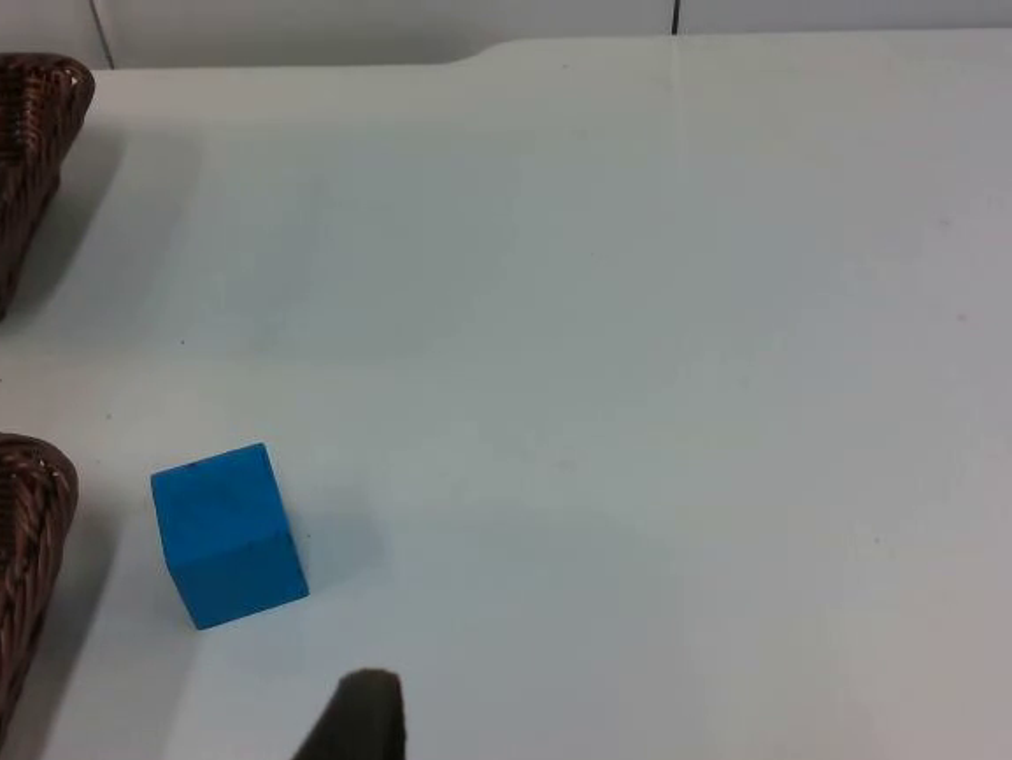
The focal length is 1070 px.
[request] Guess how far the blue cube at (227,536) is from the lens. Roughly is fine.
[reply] 42 centimetres
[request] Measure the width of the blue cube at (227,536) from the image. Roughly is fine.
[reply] 5 centimetres
